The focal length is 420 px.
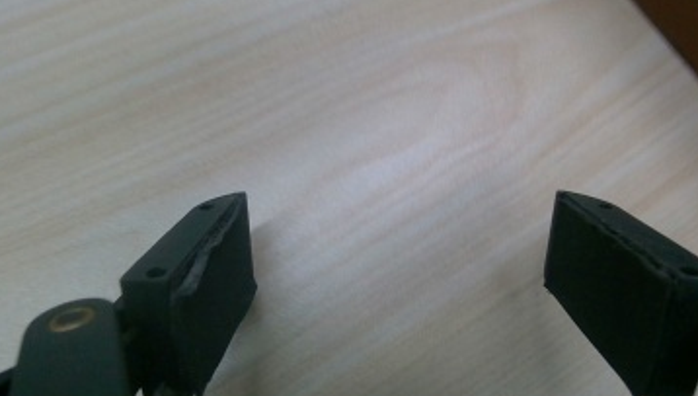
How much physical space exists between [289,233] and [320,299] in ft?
0.064

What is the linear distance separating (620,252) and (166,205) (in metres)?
0.107

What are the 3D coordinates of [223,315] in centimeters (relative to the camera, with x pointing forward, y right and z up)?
(8.0, -2.3, -2.2)

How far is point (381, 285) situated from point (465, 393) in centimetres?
3.4

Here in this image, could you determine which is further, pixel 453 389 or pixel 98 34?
pixel 98 34

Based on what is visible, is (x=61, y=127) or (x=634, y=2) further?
(x=634, y=2)

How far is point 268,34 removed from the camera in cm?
13.3

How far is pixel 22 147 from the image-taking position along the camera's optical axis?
119 millimetres

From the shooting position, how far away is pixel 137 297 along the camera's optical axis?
0.212 ft

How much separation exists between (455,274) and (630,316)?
48mm

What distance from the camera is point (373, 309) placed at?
11.1 cm

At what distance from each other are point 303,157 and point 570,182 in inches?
3.11

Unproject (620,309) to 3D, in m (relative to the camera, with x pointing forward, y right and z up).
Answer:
(0.073, 0.048, -0.020)

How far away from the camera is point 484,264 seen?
11.5cm

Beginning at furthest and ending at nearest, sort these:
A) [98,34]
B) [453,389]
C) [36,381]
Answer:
[98,34] > [453,389] > [36,381]

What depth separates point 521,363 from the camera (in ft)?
0.357

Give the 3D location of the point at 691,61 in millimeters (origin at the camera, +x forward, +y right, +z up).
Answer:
(138, 116, 46)

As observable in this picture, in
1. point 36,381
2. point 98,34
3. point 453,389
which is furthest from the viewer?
point 98,34

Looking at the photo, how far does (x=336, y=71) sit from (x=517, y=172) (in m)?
0.063

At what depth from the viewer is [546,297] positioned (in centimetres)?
11.4

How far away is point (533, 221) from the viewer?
0.119 meters

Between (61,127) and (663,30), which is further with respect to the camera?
(663,30)

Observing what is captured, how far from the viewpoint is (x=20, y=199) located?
0.377ft
